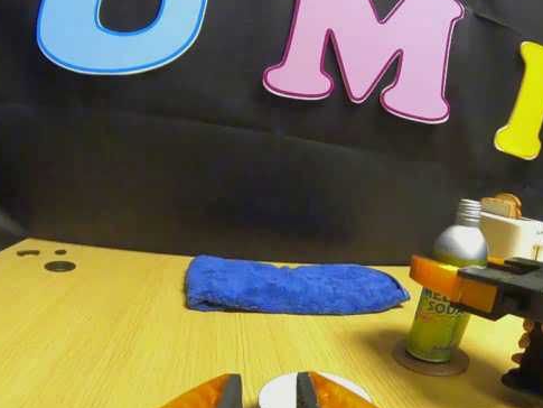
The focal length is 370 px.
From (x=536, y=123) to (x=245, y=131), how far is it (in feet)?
2.18

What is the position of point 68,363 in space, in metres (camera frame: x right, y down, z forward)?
(-0.192, 0.170, 0.269)

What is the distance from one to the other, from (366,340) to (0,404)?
0.40 metres

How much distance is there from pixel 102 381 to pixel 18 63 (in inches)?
22.51

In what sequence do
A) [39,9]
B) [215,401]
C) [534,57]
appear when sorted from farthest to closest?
[534,57], [39,9], [215,401]

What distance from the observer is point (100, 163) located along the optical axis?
1.862ft

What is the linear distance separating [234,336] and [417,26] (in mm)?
663

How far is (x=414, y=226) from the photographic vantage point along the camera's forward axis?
2.302 feet

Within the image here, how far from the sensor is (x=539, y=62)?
1.980ft

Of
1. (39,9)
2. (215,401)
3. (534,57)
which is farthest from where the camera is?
(534,57)

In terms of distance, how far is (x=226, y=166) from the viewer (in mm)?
606

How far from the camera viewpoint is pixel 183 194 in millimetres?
613

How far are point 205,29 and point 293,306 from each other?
0.51 metres

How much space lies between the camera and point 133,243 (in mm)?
633

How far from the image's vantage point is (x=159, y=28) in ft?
1.63

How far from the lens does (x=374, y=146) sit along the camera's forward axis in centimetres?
63.2

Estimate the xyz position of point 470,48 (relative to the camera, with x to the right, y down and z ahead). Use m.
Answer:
(0.408, -0.366, 0.592)

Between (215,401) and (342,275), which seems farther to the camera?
(342,275)

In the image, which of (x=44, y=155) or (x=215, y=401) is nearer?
(x=215, y=401)

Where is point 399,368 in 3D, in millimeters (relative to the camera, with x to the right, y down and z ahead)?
(140, 201, 335)

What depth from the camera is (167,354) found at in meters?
0.33

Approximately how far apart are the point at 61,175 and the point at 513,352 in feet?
2.54
